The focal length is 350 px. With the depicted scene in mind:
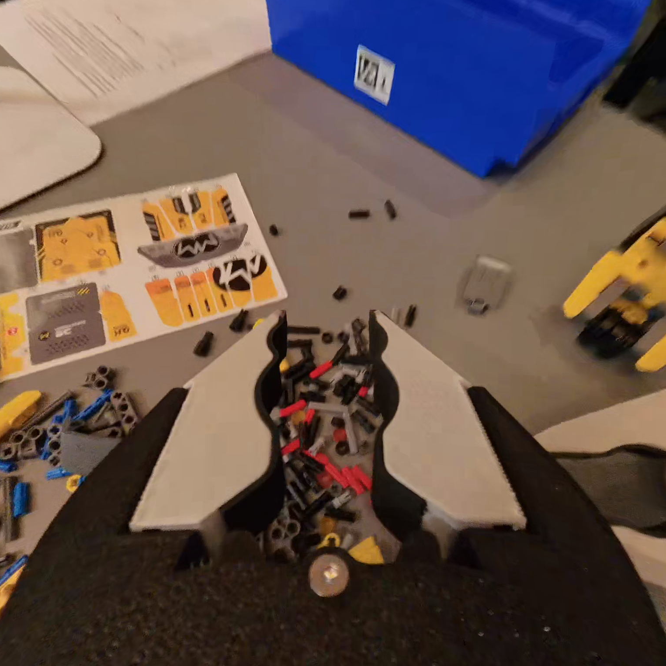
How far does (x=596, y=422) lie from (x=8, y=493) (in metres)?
0.268

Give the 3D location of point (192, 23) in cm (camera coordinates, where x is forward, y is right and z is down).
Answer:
(39.8, -15.1, -33.0)

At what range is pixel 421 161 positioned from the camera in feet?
1.068

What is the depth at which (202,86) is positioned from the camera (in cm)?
35.1

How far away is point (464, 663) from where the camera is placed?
4.1 cm

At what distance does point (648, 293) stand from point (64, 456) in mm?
336

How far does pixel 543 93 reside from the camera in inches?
9.58

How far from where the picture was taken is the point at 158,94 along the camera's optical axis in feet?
1.111

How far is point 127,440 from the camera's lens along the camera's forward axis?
7.7 cm

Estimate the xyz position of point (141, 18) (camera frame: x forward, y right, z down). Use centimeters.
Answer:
(39.5, -20.4, -33.3)

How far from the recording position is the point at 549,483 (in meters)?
0.068

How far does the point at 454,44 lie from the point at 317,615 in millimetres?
335

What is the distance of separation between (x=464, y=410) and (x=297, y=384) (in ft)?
0.458

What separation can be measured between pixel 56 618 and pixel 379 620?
4.6 cm

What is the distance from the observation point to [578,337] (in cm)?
24.5

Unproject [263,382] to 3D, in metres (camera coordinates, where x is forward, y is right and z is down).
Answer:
(0.096, -0.019, 0.014)

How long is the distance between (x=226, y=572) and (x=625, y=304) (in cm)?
27.8

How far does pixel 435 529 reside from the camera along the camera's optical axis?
63 mm
